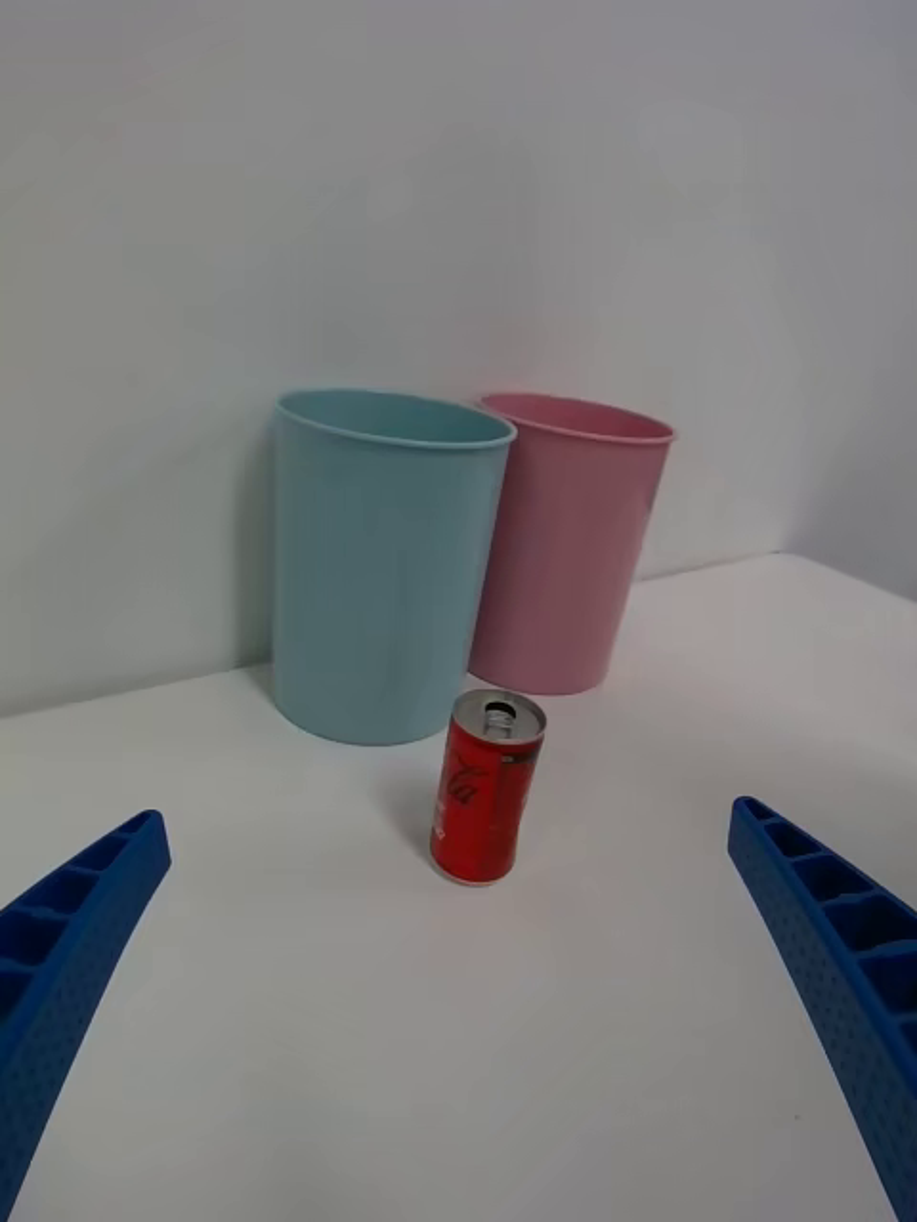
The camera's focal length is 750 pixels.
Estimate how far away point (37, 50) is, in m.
0.390
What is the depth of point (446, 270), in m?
0.577
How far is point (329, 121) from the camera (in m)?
0.485
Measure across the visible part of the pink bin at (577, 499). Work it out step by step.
Real size ≈ 26.5 cm
Edges: (544, 692), (580, 402)
Size in pixels = √((580 − 544)² + (692 − 402)²) = 292 px
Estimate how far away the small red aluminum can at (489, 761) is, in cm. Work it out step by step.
Real size ≈ 10.9 cm
Edges: (463, 880), (505, 692)
Size in pixels = √((505 − 463)² + (880 − 692)²) = 193 px
Depth = focal length × real size ÷ size in pixels = 750 × 10.9 ÷ 193 = 42.4 cm
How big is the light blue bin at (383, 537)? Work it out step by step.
Real size ≈ 26.4 cm
Edges: (360, 741), (399, 396)
Size in pixels = √((399 − 360)² + (741 − 396)²) = 347 px
